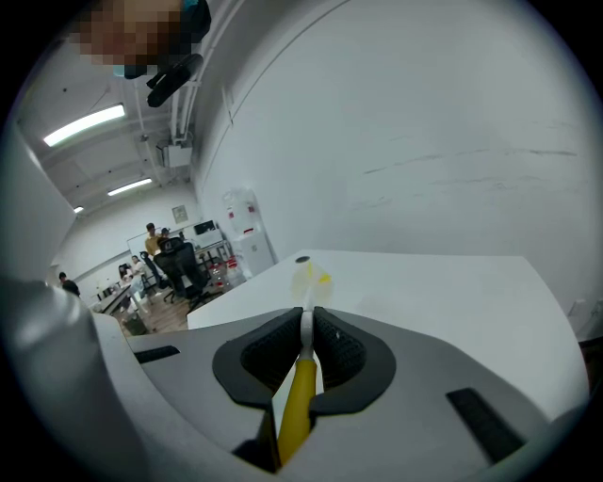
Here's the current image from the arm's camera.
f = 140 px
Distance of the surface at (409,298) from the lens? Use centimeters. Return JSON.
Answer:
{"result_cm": 25.1}
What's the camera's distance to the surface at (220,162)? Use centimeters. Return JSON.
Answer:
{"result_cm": 172.0}
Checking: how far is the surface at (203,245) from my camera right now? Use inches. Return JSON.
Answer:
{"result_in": 92.2}
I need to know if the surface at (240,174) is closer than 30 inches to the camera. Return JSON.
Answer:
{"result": false}
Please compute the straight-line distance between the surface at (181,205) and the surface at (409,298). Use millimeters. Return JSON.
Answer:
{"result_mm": 5739}
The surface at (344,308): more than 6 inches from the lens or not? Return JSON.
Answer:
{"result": true}
